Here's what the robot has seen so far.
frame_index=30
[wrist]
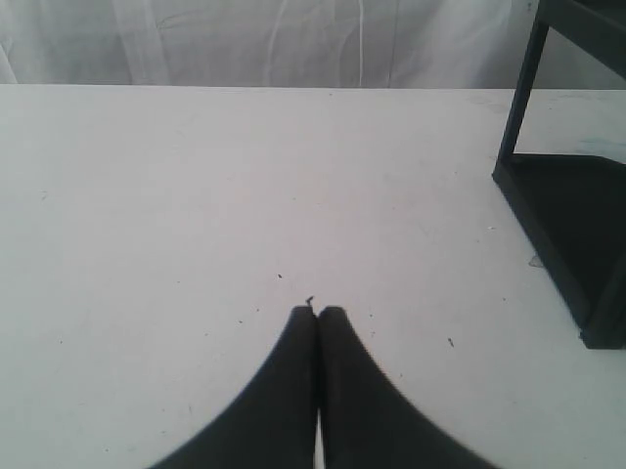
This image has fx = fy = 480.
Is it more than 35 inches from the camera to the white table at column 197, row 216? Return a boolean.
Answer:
false
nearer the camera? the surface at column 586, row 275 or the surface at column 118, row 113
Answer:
the surface at column 586, row 275
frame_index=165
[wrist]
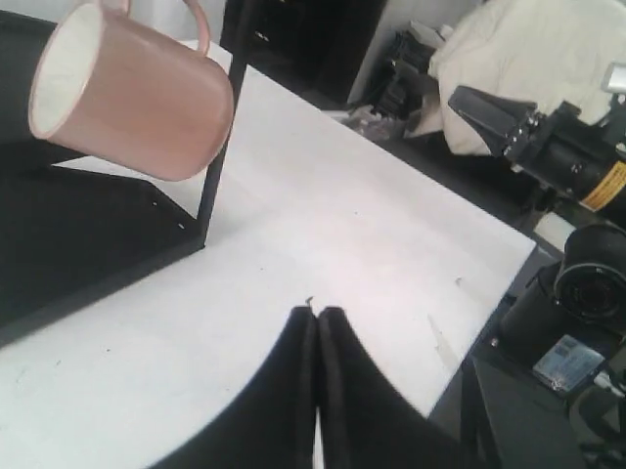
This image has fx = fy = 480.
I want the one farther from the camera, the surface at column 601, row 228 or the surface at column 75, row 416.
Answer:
the surface at column 601, row 228
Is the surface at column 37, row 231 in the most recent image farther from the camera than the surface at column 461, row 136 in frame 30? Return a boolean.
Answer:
false
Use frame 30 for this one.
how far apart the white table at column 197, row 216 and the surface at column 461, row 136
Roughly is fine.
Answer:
approx. 13 inches
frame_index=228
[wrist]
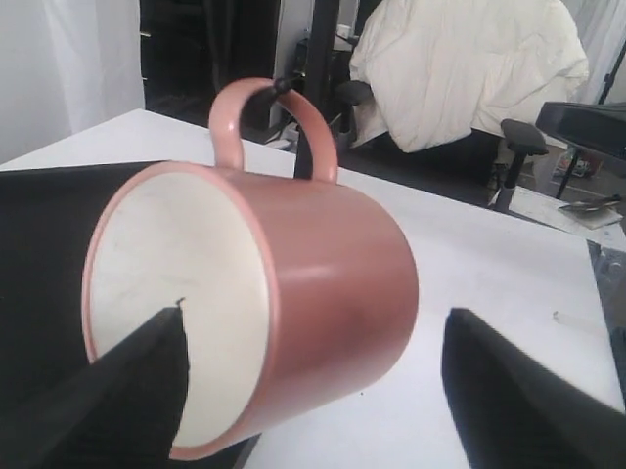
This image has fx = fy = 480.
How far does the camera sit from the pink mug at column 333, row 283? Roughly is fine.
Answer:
approx. 5 inches
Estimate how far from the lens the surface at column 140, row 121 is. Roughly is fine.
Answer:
approx. 32 inches
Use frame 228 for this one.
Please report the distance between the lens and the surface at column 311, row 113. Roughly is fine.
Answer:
approx. 7 inches
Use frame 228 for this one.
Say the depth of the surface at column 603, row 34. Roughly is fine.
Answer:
approx. 69 inches
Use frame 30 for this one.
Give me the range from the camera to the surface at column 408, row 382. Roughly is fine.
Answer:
approx. 11 inches
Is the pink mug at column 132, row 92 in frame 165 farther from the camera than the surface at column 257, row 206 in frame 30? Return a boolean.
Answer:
false
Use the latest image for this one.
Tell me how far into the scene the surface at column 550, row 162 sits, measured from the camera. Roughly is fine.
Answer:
approx. 75 inches
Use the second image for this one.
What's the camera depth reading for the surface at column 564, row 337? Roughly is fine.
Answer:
approx. 18 inches
